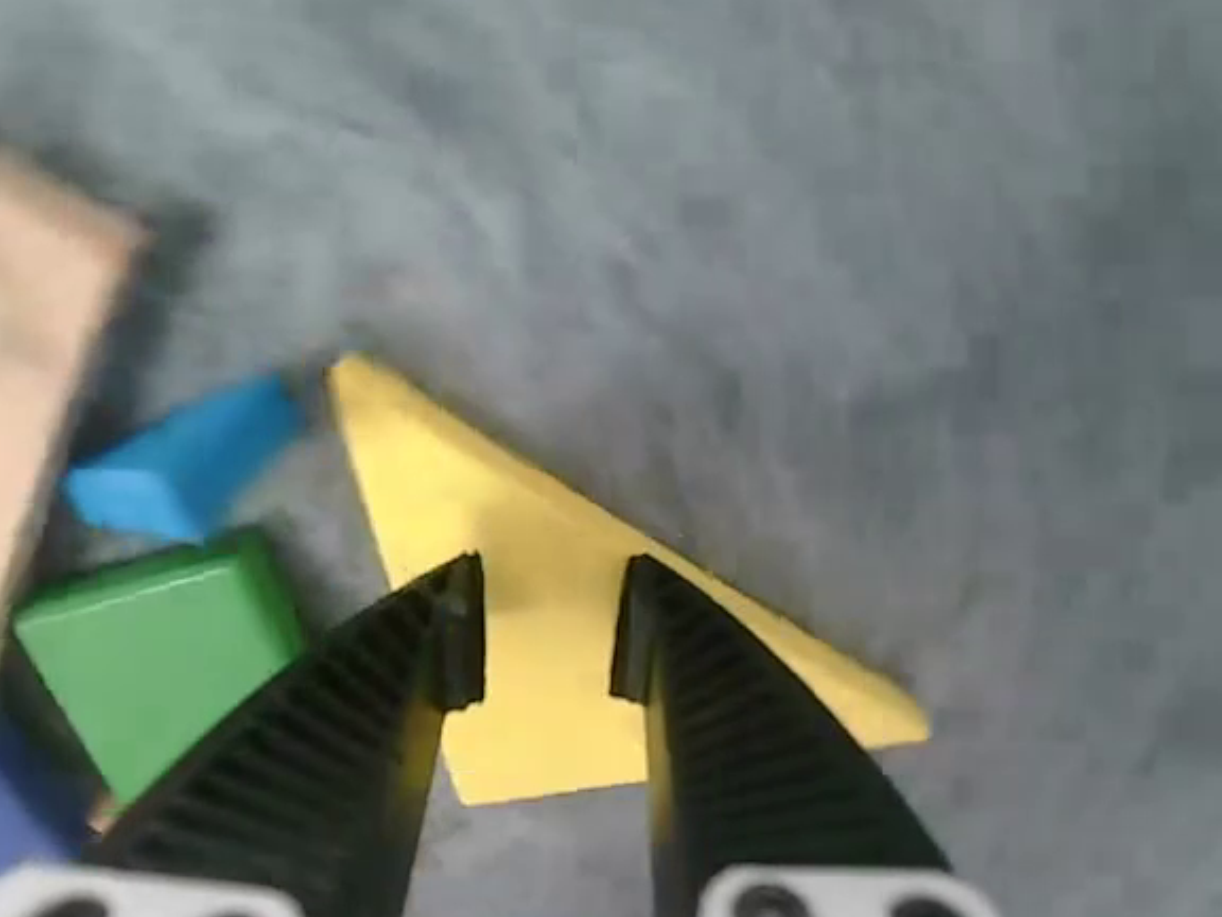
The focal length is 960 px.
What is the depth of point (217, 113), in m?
0.109
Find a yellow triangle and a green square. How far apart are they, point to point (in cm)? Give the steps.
Yellow triangle: pixel (565, 627), depth ≈ 13.7 cm
Green square: pixel (164, 648), depth ≈ 13.0 cm
Offset in the image plane ≈ 5.4 cm
Depth offset = 13.7 − 13.0 = 0.7 cm
Total distance = √(offset in the image plane² + depth offset²) = √(5.4² + 0.7²) = 5.4 cm
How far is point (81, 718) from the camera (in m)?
0.135
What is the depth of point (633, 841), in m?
0.161
